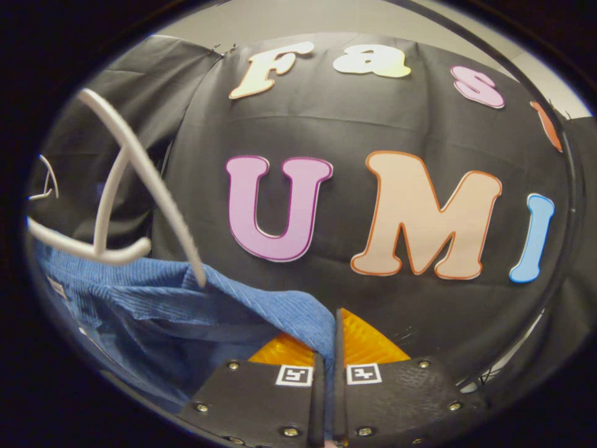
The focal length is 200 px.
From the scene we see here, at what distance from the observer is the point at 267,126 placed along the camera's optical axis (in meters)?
0.459

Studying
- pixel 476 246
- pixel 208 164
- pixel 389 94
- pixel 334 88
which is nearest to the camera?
pixel 476 246

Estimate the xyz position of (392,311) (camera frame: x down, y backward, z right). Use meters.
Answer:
(0.237, -0.388, 0.217)

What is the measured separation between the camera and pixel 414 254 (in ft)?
1.208

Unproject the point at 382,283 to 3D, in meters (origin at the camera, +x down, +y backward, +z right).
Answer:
(0.152, -0.395, 0.185)

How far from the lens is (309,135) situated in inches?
16.68

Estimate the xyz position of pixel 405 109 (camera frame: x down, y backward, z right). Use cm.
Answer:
(-32.3, -35.5, 24.4)

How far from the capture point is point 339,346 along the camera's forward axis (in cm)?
8.3

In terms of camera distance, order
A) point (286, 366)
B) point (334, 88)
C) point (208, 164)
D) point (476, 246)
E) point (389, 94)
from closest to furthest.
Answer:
point (286, 366), point (476, 246), point (389, 94), point (334, 88), point (208, 164)

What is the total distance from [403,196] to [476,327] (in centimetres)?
49.9

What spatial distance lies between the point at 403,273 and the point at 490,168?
373mm

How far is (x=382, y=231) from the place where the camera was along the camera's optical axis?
383 millimetres

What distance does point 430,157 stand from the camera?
13.46 inches

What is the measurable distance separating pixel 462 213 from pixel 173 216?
0.481 m

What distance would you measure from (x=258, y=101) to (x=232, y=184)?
0.296 metres

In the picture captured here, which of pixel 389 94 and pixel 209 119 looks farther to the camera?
pixel 209 119

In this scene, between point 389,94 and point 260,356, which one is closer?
point 260,356

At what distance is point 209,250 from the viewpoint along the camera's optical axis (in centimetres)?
51.5

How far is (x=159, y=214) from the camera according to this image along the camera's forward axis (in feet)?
1.805

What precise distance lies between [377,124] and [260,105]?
0.334 m

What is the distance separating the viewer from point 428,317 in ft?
1.192

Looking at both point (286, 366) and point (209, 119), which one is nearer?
point (286, 366)

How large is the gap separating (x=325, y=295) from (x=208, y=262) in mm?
341
